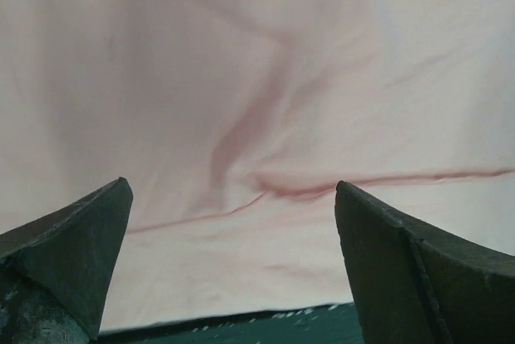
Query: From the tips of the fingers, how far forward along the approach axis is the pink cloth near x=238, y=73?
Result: about 8.0 cm
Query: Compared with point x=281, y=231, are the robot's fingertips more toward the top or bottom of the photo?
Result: top
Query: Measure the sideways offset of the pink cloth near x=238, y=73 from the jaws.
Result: right: 0.4 cm
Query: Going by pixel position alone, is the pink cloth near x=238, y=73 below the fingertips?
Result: no
